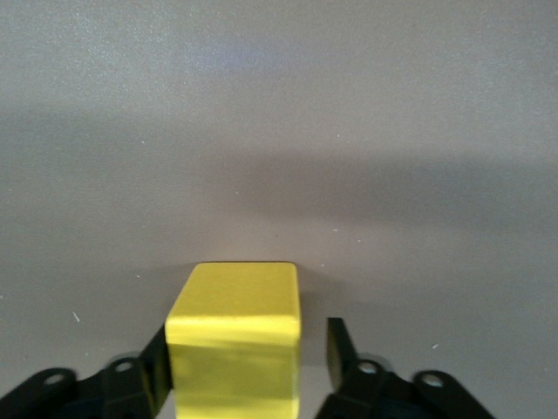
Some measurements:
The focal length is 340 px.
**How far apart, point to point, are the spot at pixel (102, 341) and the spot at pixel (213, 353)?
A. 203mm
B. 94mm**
B

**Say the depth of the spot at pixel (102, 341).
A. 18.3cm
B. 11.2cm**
A

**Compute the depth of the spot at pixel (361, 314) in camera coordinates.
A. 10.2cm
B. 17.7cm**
B

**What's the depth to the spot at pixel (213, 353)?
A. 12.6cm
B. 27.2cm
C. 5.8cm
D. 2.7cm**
A

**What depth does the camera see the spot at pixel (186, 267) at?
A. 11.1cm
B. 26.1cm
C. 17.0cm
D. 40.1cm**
C

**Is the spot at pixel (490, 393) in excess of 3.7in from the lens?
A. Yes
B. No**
A

